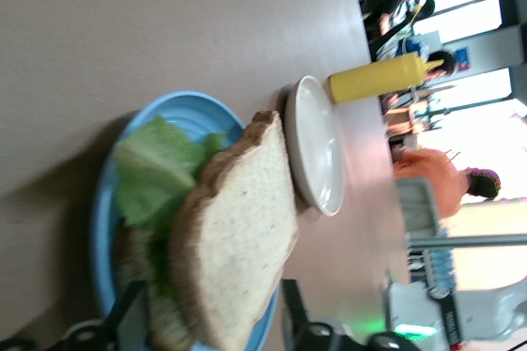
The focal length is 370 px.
- Identify whether the blue plate seen at (x=193, y=111) is left or right of the gripper in the image.
- left
- How far does the TCP still need to travel forward to reach the level of the blue plate seen at (x=193, y=111)?
- 115mm
